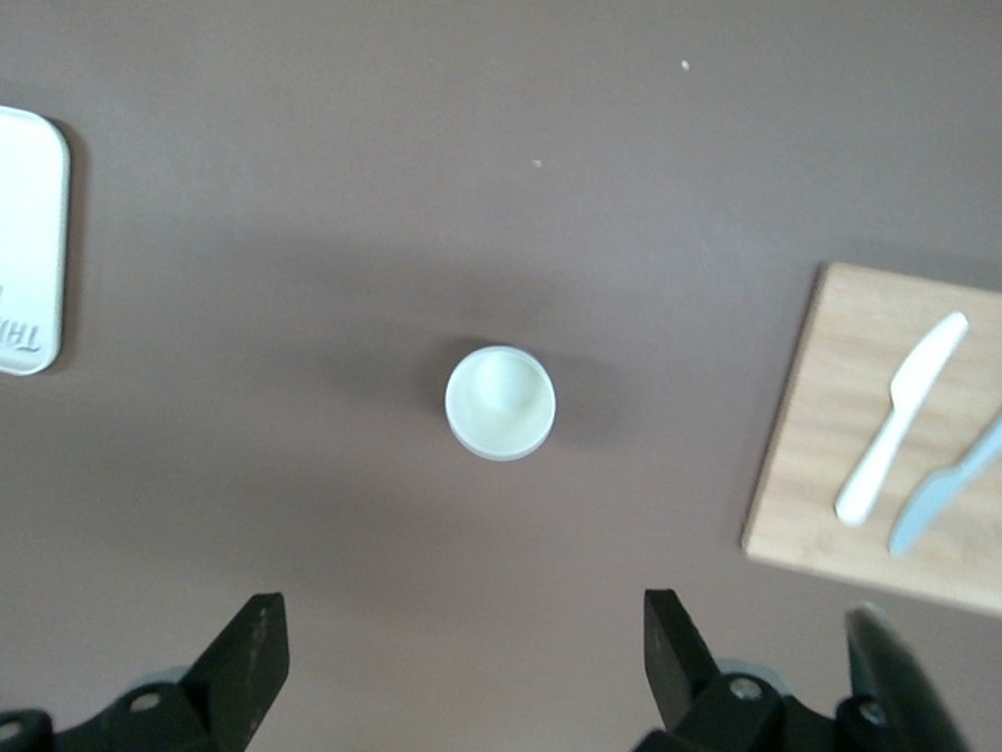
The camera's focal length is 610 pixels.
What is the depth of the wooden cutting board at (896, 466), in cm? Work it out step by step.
Physical span ≈ 24.0 cm
Endpoints: (870, 584), (938, 282)
Span in pixels = sqrt((938 - 870)^2 + (584 - 282)^2) = 310 px
Depth = focal length * physical span / span in pixels = 610 * 24.0 / 310 = 47.2 cm
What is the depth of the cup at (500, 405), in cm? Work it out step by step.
Physical span ≈ 8.9 cm
Endpoints: (500, 347), (500, 459)
Span in pixels = 459 - 347 = 112 px
Depth = focal length * physical span / span in pixels = 610 * 8.9 / 112 = 48.5 cm
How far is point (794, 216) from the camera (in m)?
0.45
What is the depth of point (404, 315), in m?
0.49
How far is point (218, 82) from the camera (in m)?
0.47
